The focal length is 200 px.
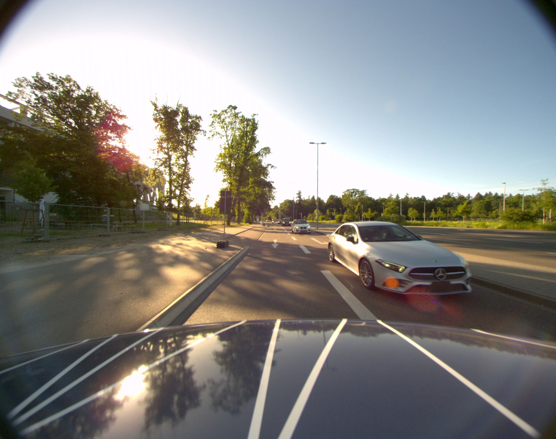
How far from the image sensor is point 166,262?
22.8 ft

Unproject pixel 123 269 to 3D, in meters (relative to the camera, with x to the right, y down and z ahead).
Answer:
(-4.75, 1.46, 5.98)

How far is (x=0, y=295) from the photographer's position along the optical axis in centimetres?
387

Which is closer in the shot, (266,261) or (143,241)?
(266,261)

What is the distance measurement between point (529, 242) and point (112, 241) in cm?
2510

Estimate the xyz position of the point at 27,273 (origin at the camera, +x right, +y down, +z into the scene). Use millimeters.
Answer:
(-6863, 1421, 5337)

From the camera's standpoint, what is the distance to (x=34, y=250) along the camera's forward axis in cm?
854

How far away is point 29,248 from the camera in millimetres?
8757

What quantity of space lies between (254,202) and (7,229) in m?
42.5

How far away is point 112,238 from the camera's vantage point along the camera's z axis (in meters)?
13.3

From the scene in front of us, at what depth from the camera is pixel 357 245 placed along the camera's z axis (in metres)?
5.17

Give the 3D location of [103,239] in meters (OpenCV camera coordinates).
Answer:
(-11.24, 1.14, 12.47)

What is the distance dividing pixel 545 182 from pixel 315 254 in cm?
4946

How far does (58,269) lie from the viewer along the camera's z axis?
18.9 ft

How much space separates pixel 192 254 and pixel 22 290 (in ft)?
15.8

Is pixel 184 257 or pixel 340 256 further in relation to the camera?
pixel 184 257

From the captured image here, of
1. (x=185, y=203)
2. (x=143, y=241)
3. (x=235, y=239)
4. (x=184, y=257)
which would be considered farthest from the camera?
(x=185, y=203)

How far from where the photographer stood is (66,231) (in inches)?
682

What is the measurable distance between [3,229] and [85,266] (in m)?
21.1

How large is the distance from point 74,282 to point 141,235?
12082 millimetres

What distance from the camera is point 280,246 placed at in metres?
12.3

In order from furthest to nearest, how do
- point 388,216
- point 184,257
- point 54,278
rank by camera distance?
point 388,216 > point 184,257 > point 54,278

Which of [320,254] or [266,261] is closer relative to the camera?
[266,261]
